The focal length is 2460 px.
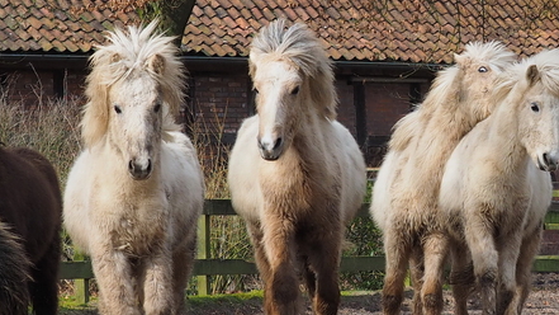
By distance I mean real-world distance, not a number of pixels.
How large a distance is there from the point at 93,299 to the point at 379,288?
5778mm

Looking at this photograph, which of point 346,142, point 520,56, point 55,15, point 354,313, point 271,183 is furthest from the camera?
point 520,56

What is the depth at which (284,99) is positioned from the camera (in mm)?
15903

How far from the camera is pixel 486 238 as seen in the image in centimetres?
1796

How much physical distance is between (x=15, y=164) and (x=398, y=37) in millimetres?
30728

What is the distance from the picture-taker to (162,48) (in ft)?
49.8

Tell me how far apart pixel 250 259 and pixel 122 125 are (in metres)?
15.5

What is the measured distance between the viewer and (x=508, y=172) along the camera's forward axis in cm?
1817

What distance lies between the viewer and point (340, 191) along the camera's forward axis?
16.8 m

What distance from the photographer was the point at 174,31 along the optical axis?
28.7 metres

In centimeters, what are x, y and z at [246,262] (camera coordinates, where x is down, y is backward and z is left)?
(122, -2858, 38)

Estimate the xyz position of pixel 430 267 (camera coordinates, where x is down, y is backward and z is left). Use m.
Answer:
(0.82, -18.44, -1.13)

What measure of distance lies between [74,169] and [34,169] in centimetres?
87

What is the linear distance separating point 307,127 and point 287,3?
3040cm

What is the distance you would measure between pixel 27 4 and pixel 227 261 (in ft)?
48.5

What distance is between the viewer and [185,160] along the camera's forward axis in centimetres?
1748

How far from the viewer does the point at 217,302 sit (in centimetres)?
2809

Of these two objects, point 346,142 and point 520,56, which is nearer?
point 346,142

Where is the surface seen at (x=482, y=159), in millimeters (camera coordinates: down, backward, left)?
(14, -18306, -1511)

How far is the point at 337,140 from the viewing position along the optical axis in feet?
58.7

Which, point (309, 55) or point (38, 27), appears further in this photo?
point (38, 27)

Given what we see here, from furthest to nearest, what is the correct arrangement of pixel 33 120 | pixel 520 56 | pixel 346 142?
pixel 520 56
pixel 33 120
pixel 346 142

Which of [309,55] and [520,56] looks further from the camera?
[520,56]
